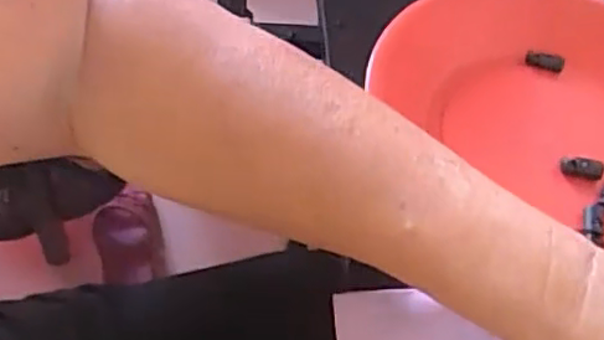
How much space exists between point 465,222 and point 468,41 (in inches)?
7.66

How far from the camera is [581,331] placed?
0.254 meters

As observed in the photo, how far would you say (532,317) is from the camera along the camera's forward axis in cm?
25.8

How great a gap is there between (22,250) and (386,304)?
0.840 m

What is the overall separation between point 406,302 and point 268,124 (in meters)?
0.110

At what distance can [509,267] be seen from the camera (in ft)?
0.855

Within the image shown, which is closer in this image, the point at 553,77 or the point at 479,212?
the point at 479,212

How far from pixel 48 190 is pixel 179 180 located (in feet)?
2.725

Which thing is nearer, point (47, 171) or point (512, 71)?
point (512, 71)

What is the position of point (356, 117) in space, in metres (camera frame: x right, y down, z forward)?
(0.020, -0.020, 0.286)

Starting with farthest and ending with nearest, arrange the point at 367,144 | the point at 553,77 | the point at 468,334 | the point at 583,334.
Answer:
the point at 553,77, the point at 468,334, the point at 367,144, the point at 583,334

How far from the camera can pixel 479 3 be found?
44.1 centimetres

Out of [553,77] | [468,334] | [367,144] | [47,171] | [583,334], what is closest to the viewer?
[583,334]

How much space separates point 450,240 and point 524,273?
0.088 ft

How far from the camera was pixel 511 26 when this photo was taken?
17.46 inches

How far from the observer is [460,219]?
270 mm

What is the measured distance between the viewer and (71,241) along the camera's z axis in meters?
1.116

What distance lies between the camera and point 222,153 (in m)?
0.296

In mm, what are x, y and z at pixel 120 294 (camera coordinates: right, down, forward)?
(-134, 92, 573)

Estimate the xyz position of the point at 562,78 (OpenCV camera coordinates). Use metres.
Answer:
(0.148, -0.052, 0.437)

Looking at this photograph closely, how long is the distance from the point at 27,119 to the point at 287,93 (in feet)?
0.325

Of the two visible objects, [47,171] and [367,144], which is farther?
[47,171]

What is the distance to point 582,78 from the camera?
0.438 meters
